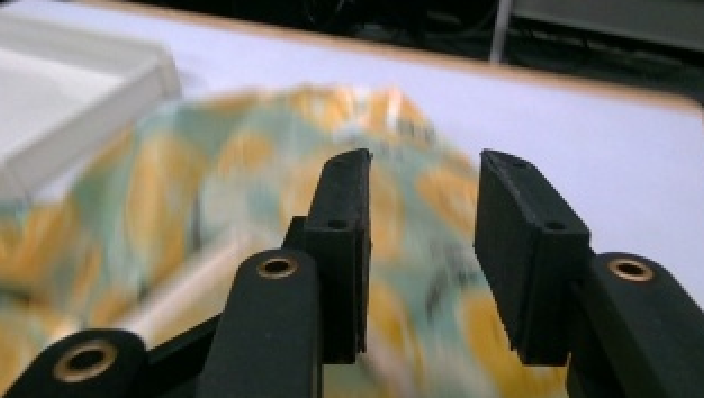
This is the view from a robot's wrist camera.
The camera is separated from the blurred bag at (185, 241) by 0.28 m.
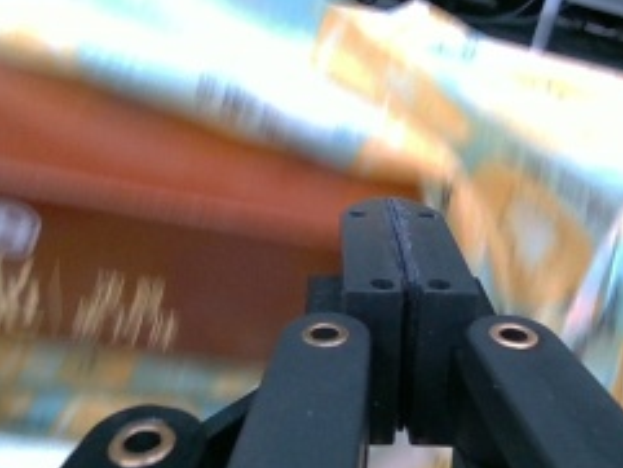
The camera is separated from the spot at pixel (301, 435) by 0.05 m.
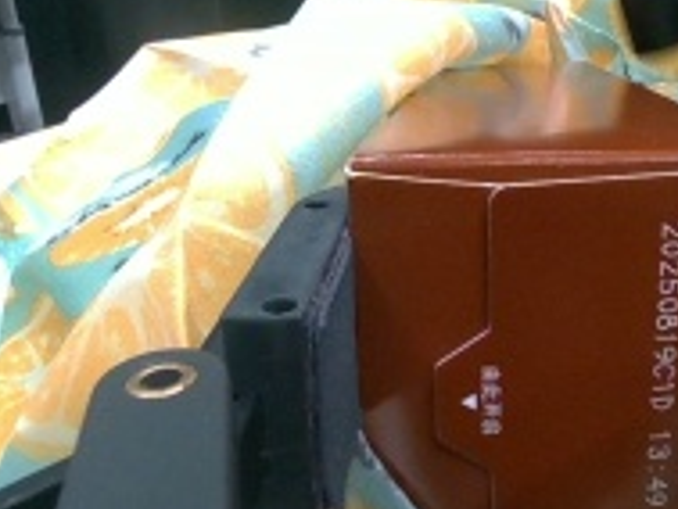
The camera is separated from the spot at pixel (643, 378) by 0.09 m.
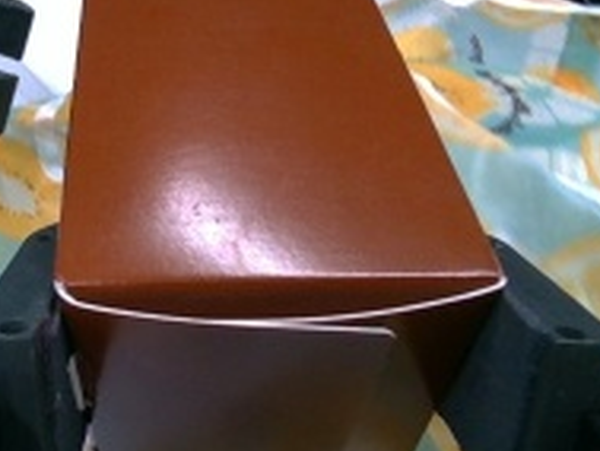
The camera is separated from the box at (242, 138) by 0.10 m.
